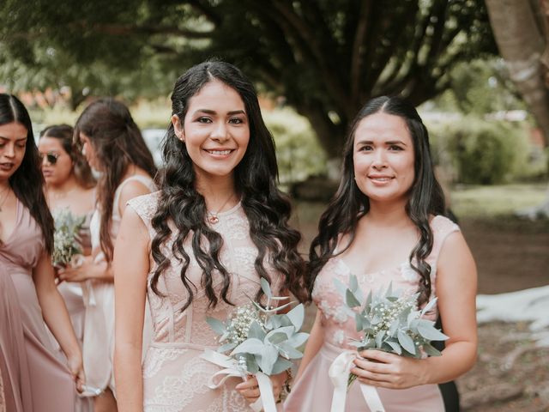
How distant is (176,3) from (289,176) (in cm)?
1715

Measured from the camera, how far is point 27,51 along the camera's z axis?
7.35 meters

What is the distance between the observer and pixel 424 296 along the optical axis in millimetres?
2758

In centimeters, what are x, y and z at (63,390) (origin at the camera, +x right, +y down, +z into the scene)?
(-109, 96, 352)

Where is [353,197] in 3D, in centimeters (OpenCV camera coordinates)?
(37, -4, 314)

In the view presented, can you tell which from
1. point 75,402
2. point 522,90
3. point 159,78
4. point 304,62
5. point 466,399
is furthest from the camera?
point 159,78

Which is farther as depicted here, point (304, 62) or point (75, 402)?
point (304, 62)

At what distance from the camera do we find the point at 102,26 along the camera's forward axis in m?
7.64

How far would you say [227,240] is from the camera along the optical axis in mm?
2719

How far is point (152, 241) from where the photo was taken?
2.59m

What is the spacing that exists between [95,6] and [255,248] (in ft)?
16.3

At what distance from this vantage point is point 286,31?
32.5 feet

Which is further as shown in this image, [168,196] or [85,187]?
[85,187]

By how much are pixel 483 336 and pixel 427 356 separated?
17.6ft

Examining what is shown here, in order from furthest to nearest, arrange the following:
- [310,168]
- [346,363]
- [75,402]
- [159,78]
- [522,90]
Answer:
[310,168]
[159,78]
[522,90]
[75,402]
[346,363]

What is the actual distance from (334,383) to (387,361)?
22 cm

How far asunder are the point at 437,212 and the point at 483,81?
15.2 m

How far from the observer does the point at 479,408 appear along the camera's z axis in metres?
5.85

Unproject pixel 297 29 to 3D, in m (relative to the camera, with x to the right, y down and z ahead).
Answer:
(0.33, -2.56, 9.82)

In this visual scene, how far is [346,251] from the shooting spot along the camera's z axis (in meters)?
3.01

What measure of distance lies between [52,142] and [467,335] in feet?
11.7

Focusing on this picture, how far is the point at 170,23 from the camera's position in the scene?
10.6 meters
